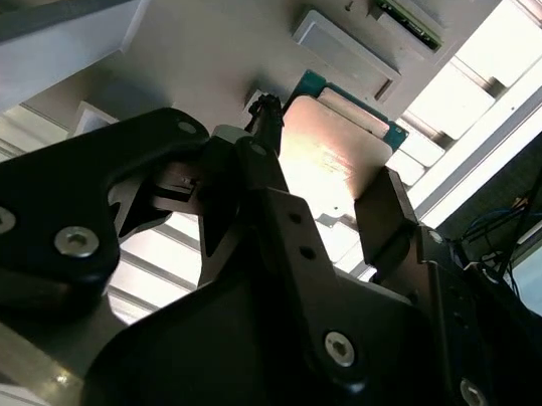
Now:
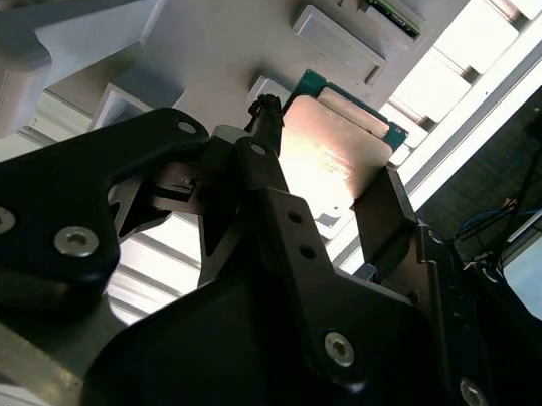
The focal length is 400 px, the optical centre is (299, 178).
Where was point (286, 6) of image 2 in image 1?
[285, 11]
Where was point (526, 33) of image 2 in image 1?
out of view
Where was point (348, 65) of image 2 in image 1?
[356, 78]
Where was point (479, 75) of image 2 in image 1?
[504, 88]
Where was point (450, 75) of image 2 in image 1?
[472, 88]
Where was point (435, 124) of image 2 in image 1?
[453, 141]
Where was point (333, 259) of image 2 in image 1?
hidden
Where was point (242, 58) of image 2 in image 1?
[237, 69]
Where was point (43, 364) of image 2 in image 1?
on the gripper
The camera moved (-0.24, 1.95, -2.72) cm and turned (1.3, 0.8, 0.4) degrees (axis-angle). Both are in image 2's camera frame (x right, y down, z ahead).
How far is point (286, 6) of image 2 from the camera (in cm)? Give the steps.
Match in image 1: (285, 11)
Lens distortion: small
Corrected for the turn = (285, 11) rotated by (-1.3, -0.8, -0.4) degrees = (278, 22)
Disparity in y = 22 - 6 = 16 px
Pixels from centre = 22 - 178 = -156 px
Depth = (focal length × move down - pixels from centre × move ahead) / disparity = (400 × 1.95 - (-156) × (-2.72)) / 16 = (780 - 424.32) / 16 = 355.68 / 16 = 22.2 cm
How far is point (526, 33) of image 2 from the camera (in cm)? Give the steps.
Match in image 1: out of view, so can't triangulate
Depth ≈ 23.7 cm
